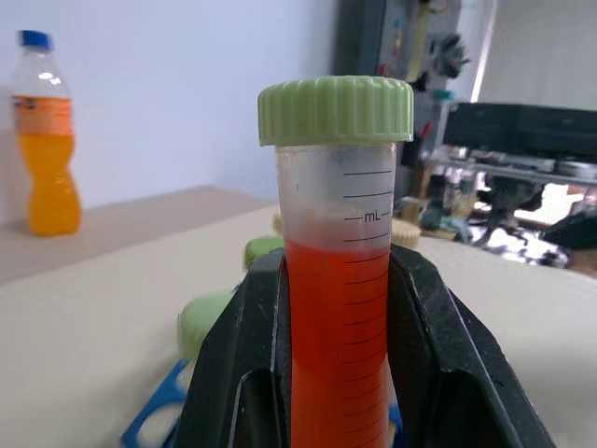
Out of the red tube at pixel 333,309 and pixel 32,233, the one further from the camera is pixel 32,233.
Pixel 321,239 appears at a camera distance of 7.8 centimetres.
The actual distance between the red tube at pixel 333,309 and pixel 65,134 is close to 51.3 centimetres.
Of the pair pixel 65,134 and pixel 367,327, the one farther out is pixel 65,134.
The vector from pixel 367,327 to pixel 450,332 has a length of 2.2 centimetres.
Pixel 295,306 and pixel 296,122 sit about 4.1 centimetres from each other.
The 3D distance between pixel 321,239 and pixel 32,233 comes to 55.1 centimetres.
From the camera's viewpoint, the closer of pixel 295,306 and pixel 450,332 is pixel 450,332.
